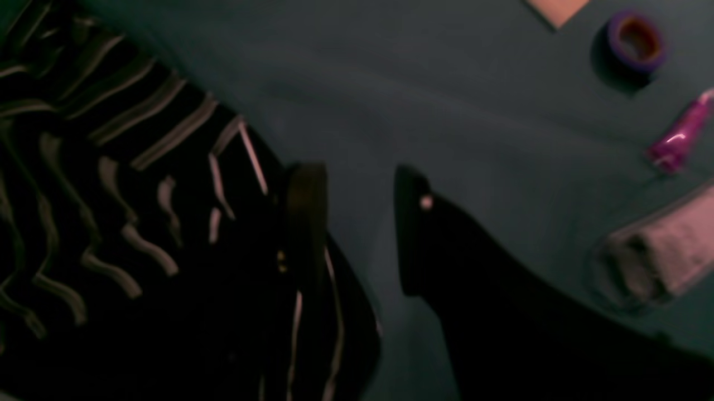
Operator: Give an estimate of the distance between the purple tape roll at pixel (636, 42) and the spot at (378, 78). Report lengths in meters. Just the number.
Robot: 0.199
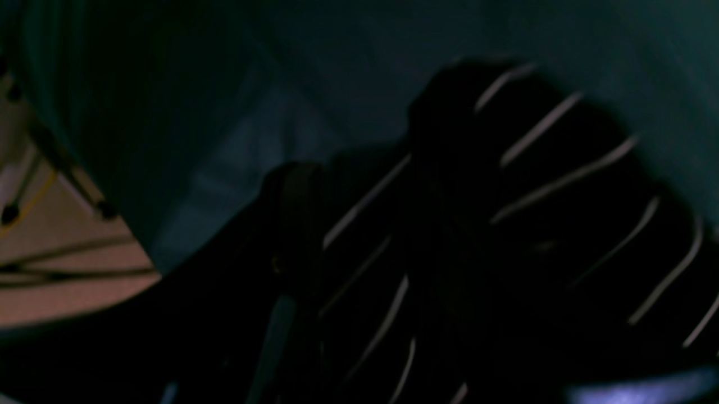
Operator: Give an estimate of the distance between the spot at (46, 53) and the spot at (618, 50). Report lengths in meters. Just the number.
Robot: 0.467
